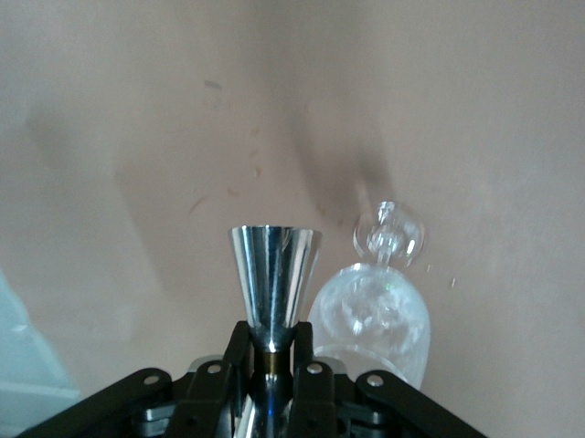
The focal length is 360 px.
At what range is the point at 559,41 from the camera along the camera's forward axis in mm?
252

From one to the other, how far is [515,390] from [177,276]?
415 mm

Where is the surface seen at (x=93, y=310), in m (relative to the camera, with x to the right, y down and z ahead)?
(-0.320, 0.139, 0.557)

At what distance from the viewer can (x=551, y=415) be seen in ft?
1.21

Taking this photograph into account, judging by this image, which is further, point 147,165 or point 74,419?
point 147,165

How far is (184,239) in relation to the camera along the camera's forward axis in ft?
1.44

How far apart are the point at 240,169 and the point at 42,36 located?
0.27 m

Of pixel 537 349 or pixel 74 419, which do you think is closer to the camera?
pixel 74 419

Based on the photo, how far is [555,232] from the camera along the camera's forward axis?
30.1 cm

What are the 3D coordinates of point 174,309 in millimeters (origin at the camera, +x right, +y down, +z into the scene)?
(-170, 122, 495)

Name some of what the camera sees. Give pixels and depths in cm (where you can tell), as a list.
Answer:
- shiny metal jigger (275,277): 13.7 cm
- clear glass (377,314)

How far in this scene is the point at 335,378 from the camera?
120mm

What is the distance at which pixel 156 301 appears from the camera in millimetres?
500

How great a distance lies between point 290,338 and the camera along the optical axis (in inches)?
5.63

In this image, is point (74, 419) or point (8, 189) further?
point (8, 189)

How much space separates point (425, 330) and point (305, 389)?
14.3 centimetres

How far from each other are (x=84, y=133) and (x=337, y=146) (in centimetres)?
31.1

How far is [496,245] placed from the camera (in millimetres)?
321
